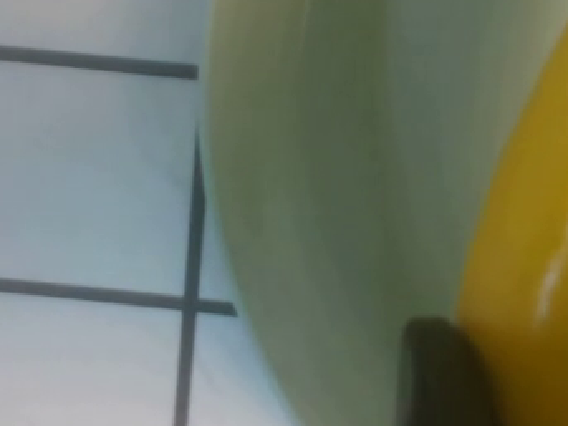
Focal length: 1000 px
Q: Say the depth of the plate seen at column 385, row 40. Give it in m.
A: 0.166 metres
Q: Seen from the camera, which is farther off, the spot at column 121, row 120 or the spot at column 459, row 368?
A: the spot at column 121, row 120
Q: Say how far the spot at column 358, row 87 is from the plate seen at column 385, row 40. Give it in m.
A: 0.009 metres
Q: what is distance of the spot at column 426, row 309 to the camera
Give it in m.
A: 0.173 metres
